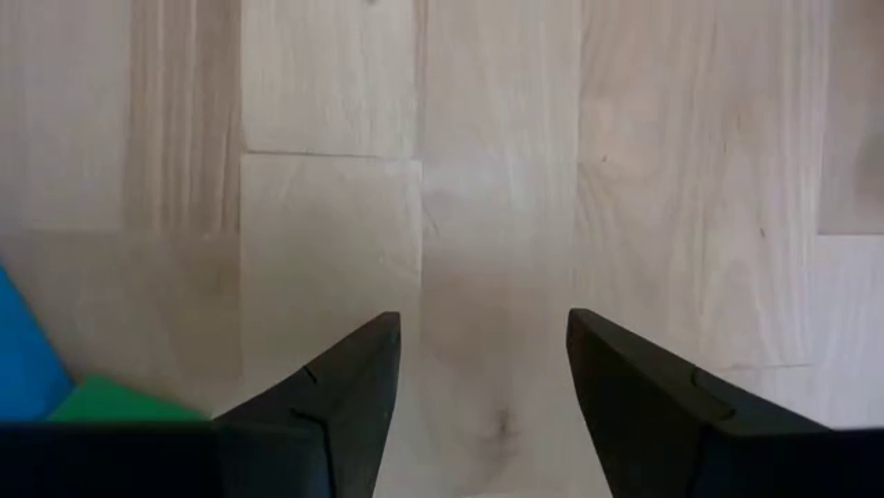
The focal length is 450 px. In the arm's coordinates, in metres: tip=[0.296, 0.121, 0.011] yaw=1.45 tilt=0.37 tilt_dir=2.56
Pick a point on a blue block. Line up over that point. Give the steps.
Blue block: pixel (35, 381)
Going straight down, the gripper lands at: (470, 315)
Error right in the picture ~ -0.099 m
Error up in the picture ~ -0.009 m
Picture right, in the arm's axes = (cos(yaw), sin(yaw)) = (cos(1.45), sin(1.45)) = (0.121, 0.993)
Picture up, in the arm's axes = (-sin(yaw), cos(yaw)) = (-0.993, 0.121)
Move = error right * picture right + error up * picture up = -0.099 * (0.121, 0.993) + (-0.009) * (-0.993, 0.121) = (-0.003, -0.099) m
New position = tip + move = (0.296, 0.121) + (-0.003, -0.099) = (0.293, 0.022) m
Length of the move = sqrt((-0.003)**2 + (-0.099)**2) = 0.099 m
Already lined up (within 0.02 m)? 0.099 >= 0.02, so no
